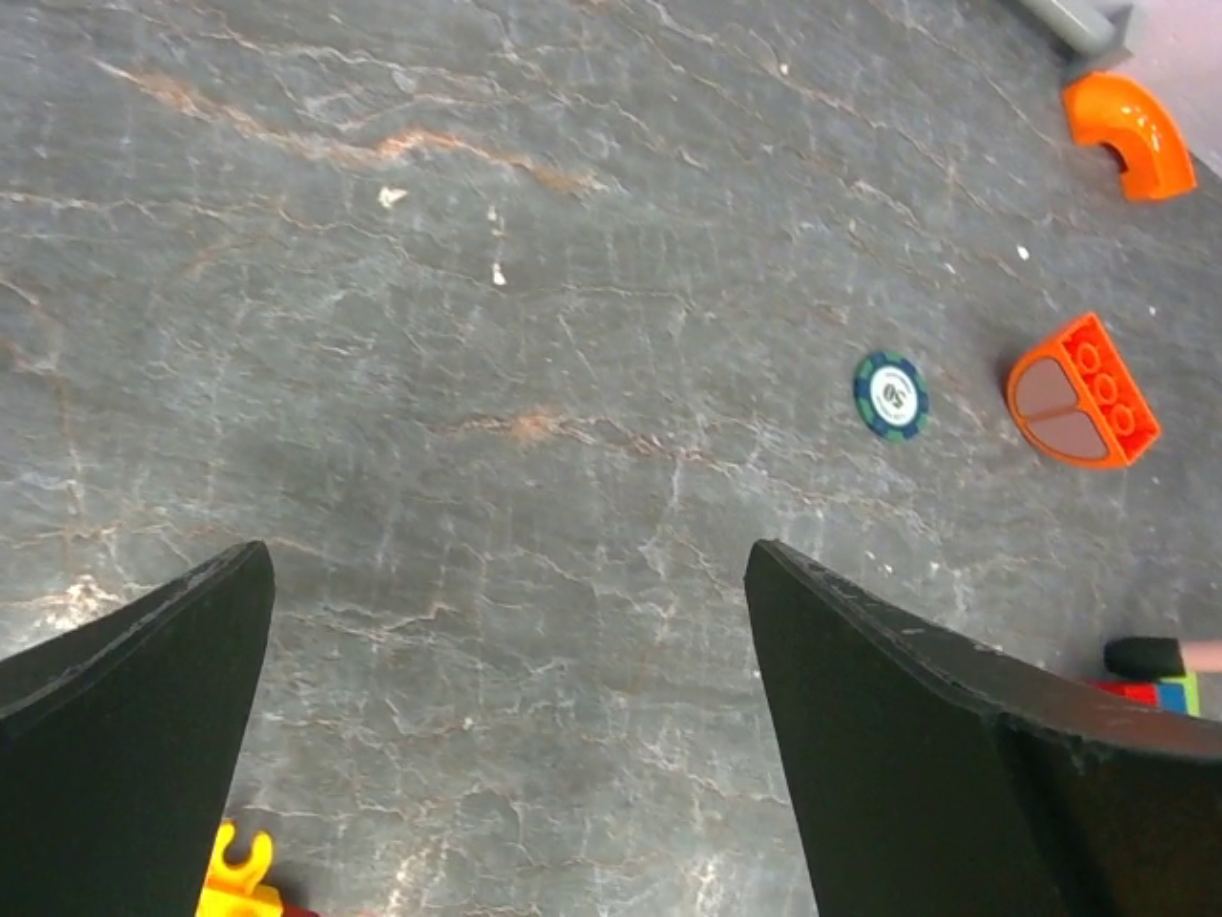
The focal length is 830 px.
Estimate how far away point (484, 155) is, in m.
0.311
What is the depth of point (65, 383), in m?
0.245
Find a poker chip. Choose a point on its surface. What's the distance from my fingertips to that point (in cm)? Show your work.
Where the fingertips would meet: at (508, 564), depth ~ 14.9 cm
Poker chip: at (890, 392), depth ~ 36.0 cm
Forward = object depth - fingertip depth = 36.0 - 14.9 = 21.1 cm
Right of the fingertips ~ 16.4 cm
Down from the fingertips ~ -4.9 cm
Total distance = sqrt(forward**2 + right**2 + down**2) = sqrt(21.1**2 + 16.4**2 + (-4.9)**2) = 27.2 cm
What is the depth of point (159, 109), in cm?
26.9
